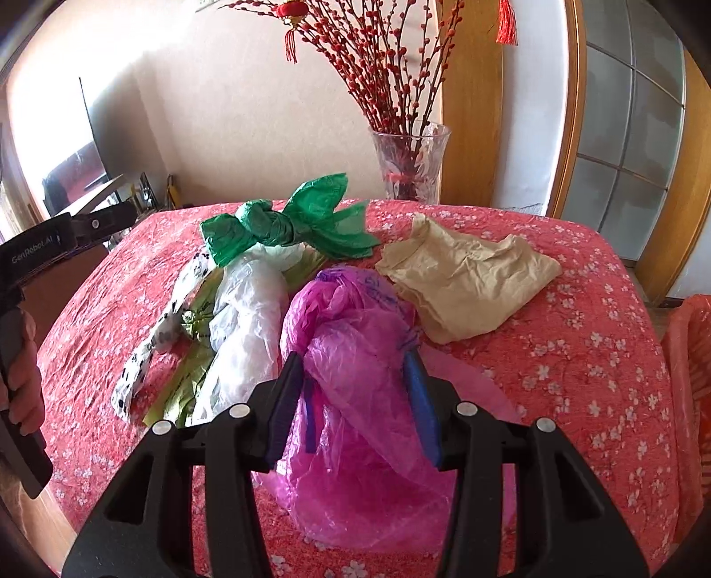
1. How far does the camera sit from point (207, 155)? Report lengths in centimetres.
I'd say 80.2 centimetres.
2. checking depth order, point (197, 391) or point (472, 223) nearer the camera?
Point (197, 391) is in front.
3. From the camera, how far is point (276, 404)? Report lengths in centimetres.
The camera is 8.0 centimetres from point (276, 404).
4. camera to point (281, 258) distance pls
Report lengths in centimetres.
I'd say 19.4 centimetres.
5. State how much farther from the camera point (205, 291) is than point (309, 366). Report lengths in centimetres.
I'd say 7.8 centimetres.
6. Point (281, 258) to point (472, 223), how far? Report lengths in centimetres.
Best guess: 18.0 centimetres.
